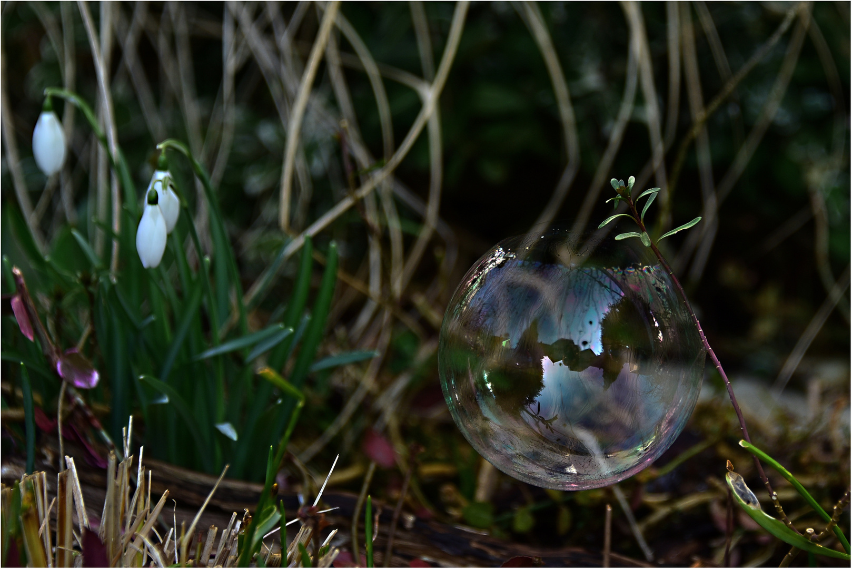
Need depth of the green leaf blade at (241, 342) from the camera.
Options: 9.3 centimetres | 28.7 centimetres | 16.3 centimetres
28.7 centimetres
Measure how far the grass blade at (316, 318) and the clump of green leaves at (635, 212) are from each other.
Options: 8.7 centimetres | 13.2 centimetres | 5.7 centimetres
13.2 centimetres
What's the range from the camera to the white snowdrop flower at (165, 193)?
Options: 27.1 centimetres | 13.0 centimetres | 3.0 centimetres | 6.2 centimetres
27.1 centimetres
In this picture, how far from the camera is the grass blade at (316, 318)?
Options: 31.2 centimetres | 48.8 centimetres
31.2 centimetres
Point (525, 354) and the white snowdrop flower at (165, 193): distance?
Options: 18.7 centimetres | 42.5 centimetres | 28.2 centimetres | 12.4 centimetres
12.4 centimetres
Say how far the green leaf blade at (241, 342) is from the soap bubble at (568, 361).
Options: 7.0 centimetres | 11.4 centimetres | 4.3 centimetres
11.4 centimetres
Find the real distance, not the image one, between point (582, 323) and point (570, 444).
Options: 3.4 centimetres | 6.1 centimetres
3.4 centimetres
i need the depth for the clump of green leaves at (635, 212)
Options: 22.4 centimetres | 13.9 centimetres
22.4 centimetres
